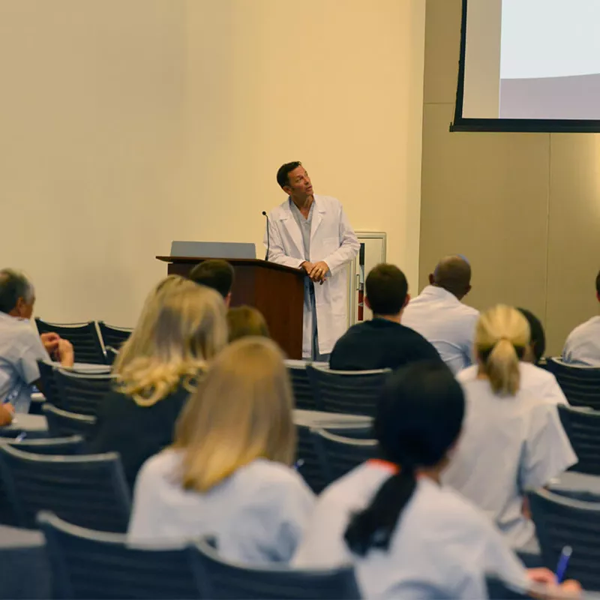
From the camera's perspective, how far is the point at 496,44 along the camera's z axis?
59.1 ft

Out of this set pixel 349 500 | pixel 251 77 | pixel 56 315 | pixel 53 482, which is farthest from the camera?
pixel 251 77

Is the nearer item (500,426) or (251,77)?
(500,426)

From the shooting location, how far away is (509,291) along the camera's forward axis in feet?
63.3

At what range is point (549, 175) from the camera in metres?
19.1

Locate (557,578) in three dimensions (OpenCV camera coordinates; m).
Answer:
(0.55, 0.60, 4.37)

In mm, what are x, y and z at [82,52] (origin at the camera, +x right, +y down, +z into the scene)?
(-1609, -1830, 15086)

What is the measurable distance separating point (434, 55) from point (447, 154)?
3.09 feet

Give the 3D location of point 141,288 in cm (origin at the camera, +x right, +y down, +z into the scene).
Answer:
(-130, -10, 1675)

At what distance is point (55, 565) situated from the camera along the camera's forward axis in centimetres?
381

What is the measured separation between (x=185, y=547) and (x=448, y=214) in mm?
16070

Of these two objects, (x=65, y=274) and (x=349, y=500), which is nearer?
(x=349, y=500)

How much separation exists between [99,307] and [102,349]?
13.9 feet

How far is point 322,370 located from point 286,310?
14.6 ft

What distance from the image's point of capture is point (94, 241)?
15.4m

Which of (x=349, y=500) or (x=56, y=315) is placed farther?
(x=56, y=315)

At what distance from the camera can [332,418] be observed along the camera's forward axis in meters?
7.14

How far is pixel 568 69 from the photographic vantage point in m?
17.8

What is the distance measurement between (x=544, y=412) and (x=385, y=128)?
45.9 feet

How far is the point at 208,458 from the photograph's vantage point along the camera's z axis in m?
3.86

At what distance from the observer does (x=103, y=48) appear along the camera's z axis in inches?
614

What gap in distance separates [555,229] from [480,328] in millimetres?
13512

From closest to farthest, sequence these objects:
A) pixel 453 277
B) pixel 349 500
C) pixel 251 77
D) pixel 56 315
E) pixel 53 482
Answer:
pixel 349 500
pixel 53 482
pixel 453 277
pixel 56 315
pixel 251 77
